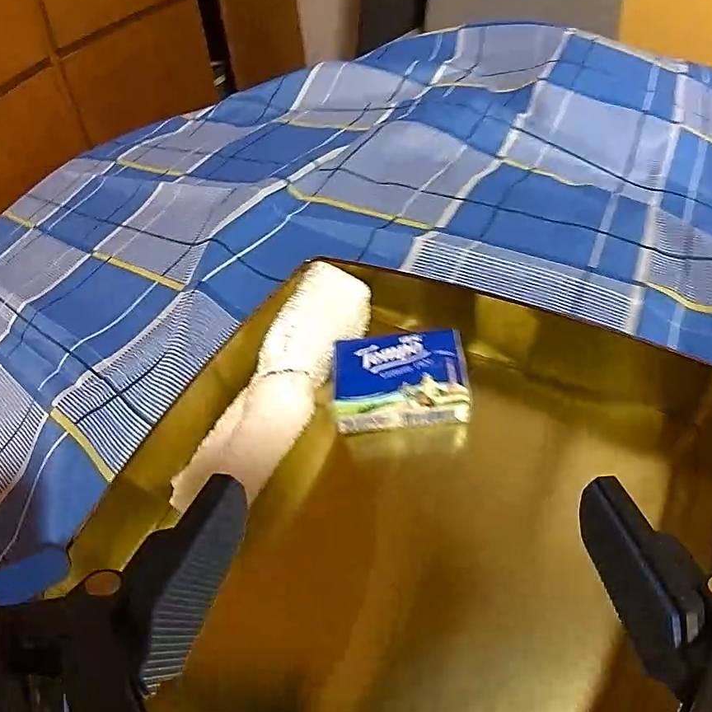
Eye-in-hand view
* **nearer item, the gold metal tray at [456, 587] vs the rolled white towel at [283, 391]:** the gold metal tray
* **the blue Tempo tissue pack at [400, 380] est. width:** 7.3 cm
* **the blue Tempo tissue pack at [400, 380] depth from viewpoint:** 27.3 cm
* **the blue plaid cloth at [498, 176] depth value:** 47.6 cm
